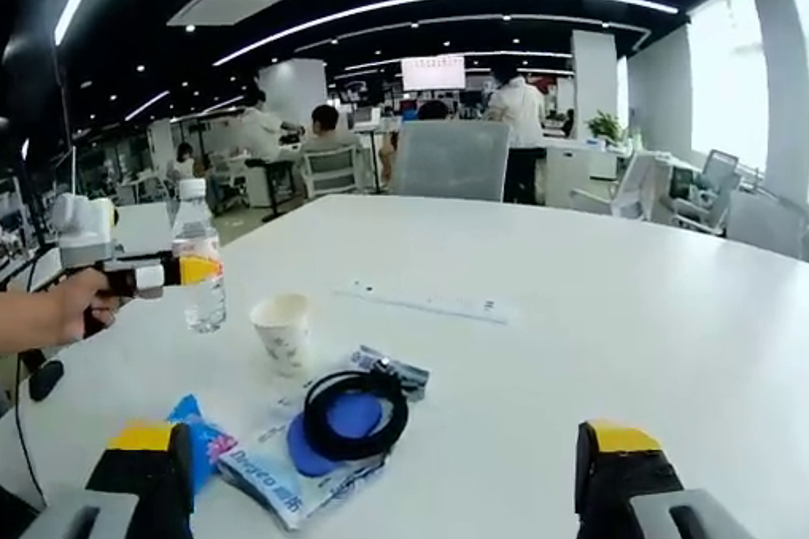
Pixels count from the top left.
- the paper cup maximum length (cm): 9.8
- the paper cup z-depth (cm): 36.1
